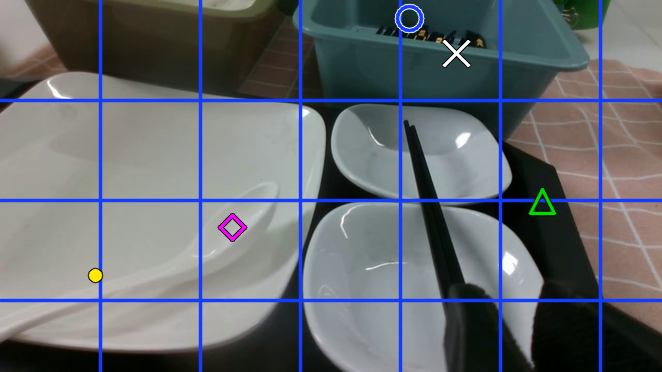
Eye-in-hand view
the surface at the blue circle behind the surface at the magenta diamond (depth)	30.8cm
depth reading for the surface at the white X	34.9cm
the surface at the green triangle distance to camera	32.2cm
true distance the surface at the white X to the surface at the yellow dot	28.2cm
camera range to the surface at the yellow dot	26.3cm
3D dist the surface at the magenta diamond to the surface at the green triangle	20.9cm
